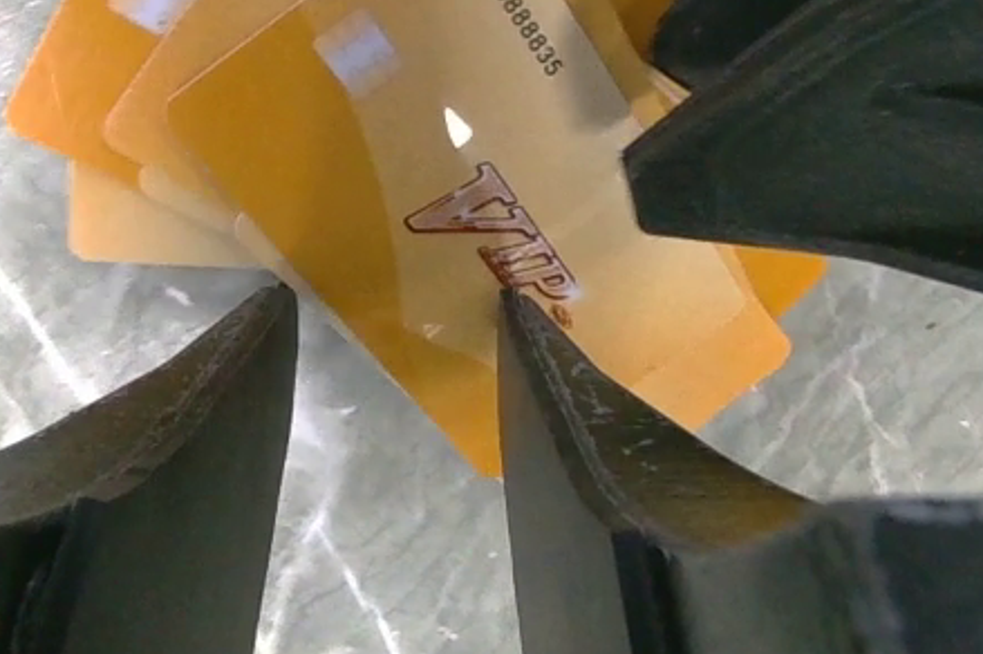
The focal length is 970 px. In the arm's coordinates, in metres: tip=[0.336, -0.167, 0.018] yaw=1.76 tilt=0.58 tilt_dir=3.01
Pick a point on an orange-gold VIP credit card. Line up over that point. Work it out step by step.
Orange-gold VIP credit card: at (426, 180)
Going straight down, the gripper lands at: (394, 309)
Error right in the image ≈ 0.004 m
Error up in the image ≈ 0.021 m
Image right, in the arm's axes = (cos(yaw), sin(yaw)) = (cos(1.76), sin(1.76)) = (-0.188, 0.982)
Image up, in the arm's axes = (-sin(yaw), cos(yaw)) = (-0.982, -0.188)
Move = error right · image right + error up · image up = 0.004 · (-0.188, 0.982) + 0.021 · (-0.982, -0.188) = (-0.021, 0.000) m
Goal = tip + move = (0.336, -0.167) + (-0.021, 0.000) = (0.315, -0.167) m
Length of the move = √((-0.021)² + 0.000²) = 0.021 m
Lined up before the move (within 0.02 m)? 0.021 ≥ 0.02, so no
